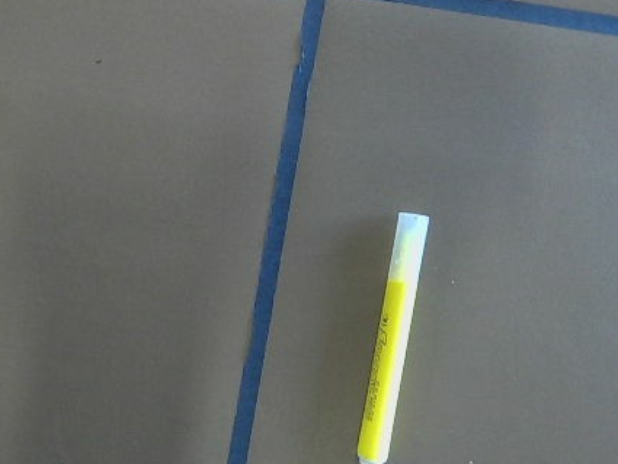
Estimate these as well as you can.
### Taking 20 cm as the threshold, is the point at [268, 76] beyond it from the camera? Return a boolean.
True

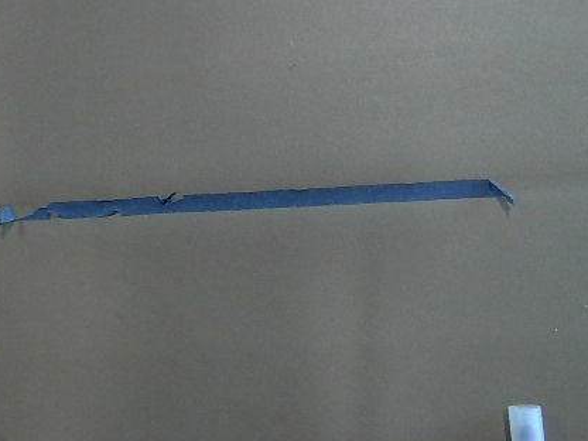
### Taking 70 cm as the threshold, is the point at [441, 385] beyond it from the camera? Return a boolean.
False

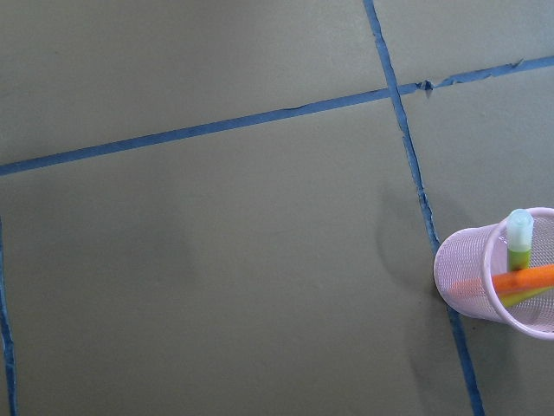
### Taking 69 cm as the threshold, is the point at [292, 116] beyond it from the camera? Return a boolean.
False

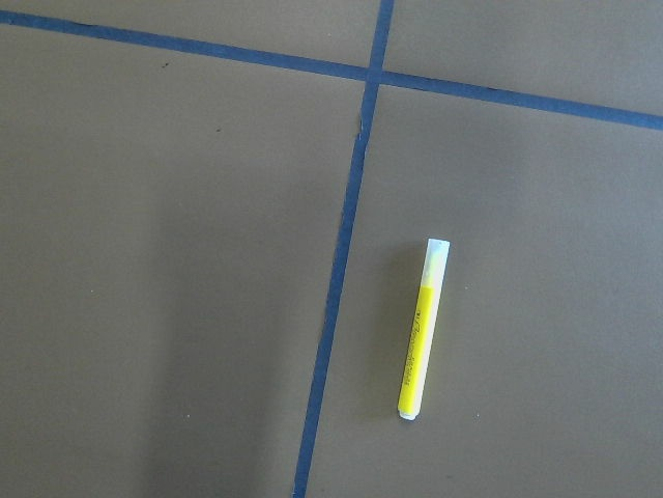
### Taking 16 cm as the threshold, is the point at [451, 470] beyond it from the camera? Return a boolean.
True

